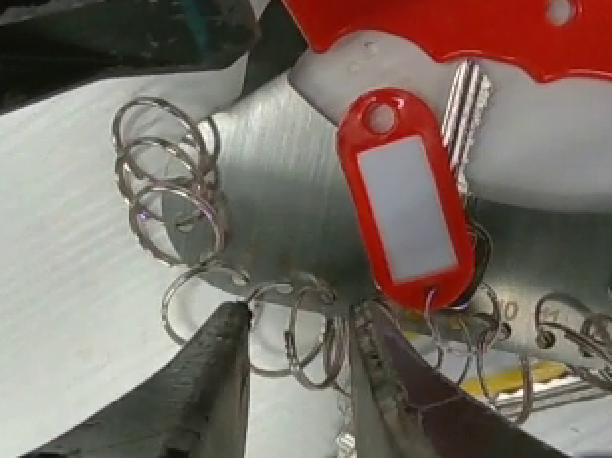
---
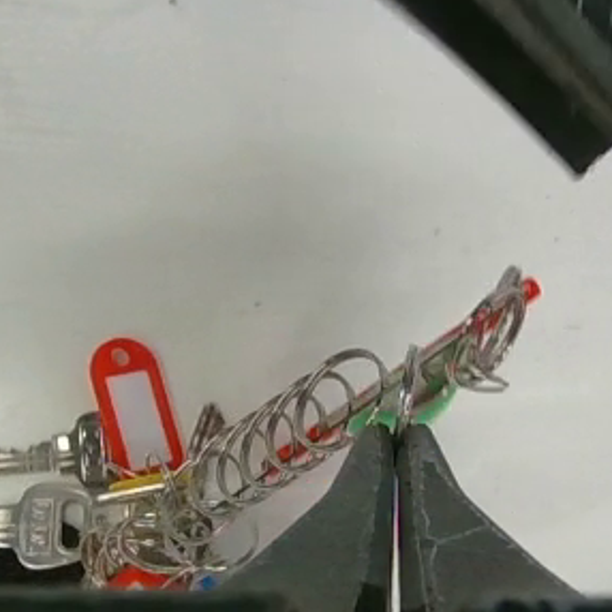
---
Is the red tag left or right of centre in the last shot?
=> left
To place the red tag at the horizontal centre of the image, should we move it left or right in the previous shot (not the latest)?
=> left
